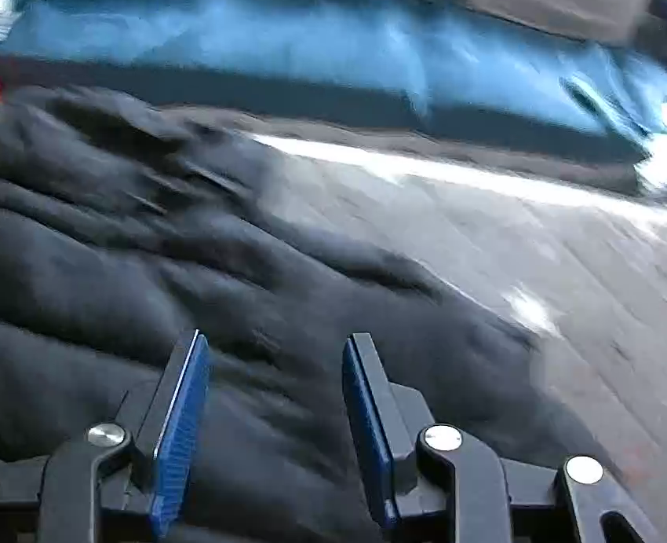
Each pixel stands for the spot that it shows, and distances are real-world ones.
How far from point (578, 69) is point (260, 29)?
81.7cm

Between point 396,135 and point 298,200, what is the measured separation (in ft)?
2.455

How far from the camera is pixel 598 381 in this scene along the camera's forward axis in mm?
209

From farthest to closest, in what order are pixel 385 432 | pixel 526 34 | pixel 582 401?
pixel 526 34 > pixel 582 401 > pixel 385 432

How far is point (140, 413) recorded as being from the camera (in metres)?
0.082

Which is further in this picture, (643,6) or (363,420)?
(643,6)

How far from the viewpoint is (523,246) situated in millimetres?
265

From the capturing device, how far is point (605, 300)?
24.9 centimetres

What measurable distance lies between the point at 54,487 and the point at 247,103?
0.941 m

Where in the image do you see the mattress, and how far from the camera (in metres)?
(623,304), 0.246 metres

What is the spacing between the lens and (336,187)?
264 millimetres

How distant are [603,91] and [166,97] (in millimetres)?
1040

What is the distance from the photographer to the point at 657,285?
25.5 centimetres

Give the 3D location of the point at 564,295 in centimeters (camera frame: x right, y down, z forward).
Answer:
(12.9, 1.7, 24.8)

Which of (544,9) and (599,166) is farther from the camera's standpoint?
(544,9)

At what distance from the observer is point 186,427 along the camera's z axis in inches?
3.51

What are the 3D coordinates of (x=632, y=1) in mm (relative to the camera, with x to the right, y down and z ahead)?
(1005, -805, 1145)

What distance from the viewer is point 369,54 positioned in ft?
3.170
